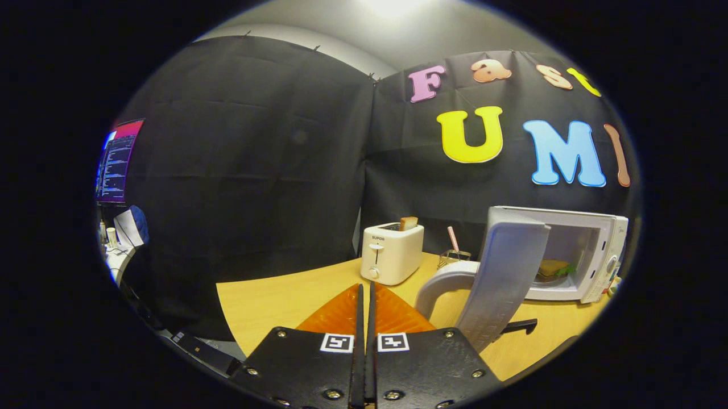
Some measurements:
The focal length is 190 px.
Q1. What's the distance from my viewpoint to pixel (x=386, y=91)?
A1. About 100.5 centimetres.

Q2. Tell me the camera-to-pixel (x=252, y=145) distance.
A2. About 63.9 centimetres.

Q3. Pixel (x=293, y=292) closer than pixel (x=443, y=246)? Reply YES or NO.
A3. YES.

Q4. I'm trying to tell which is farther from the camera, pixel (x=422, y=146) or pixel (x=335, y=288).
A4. Pixel (x=422, y=146).

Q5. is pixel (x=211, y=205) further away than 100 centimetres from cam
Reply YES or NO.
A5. NO.

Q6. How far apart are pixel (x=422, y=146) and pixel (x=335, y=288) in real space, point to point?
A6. About 76.6 centimetres.

